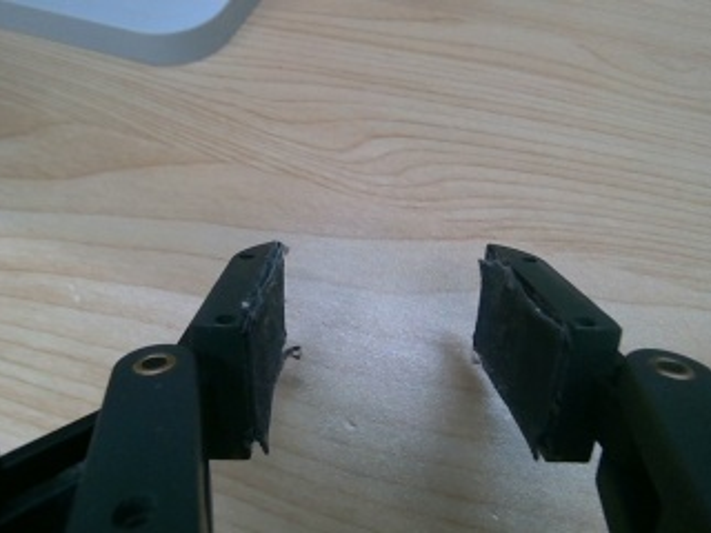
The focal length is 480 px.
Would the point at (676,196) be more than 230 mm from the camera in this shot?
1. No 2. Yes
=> 1
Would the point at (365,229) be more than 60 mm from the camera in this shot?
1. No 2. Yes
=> 2
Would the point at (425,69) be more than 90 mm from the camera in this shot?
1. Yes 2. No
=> 1
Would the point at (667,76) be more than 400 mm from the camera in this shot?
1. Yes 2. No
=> 2
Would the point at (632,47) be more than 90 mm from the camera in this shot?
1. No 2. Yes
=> 2
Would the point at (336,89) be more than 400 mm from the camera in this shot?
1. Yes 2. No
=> 2
